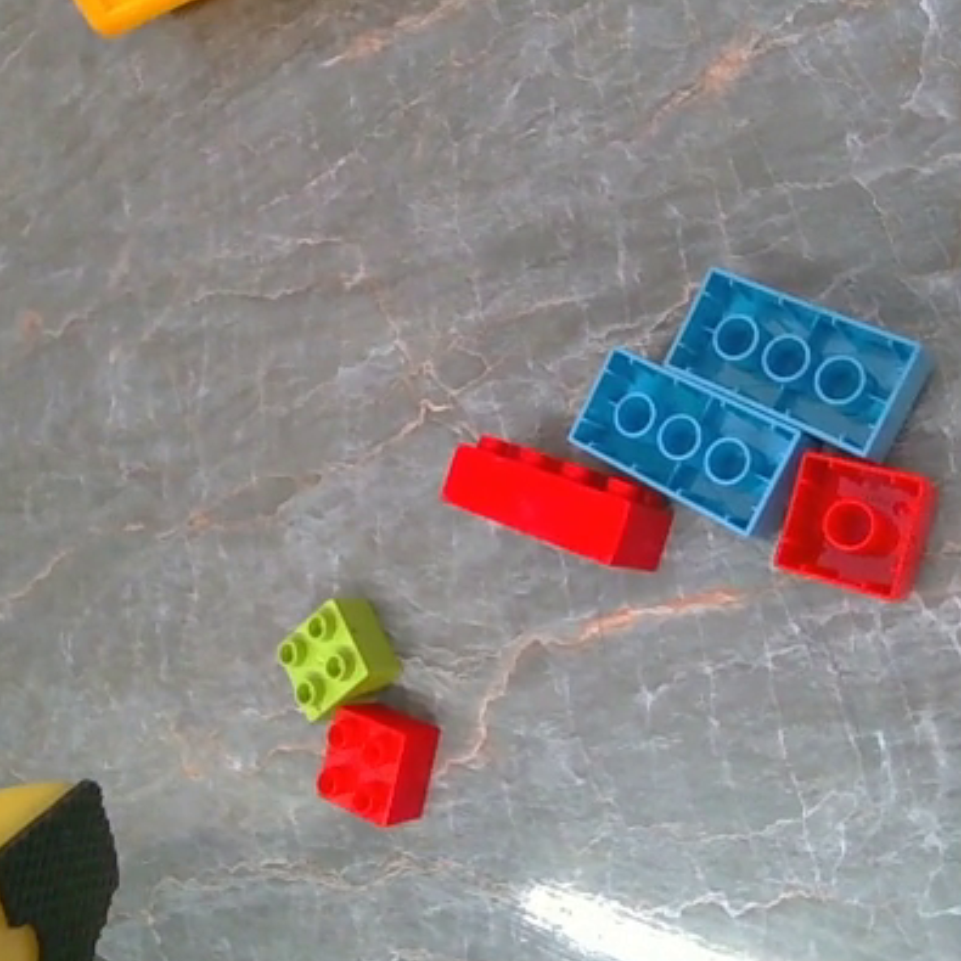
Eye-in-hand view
### If the image is covered over from the bottom upward, is the long red brick at 555,502 hidden before the lime green brick at 339,658?
no

### Looking at the front of a transparency of this image, is the long red brick at 555,502 on the left or right of the square red brick at 852,524?
left

### If the robot visits the long red brick at 555,502 first and then the square red brick at 852,524, which way does it travel between them, left or right?
right

### If someone wants the gripper to back off from the lime green brick at 339,658, which way, left or right, should they move it in the camera's view?
right

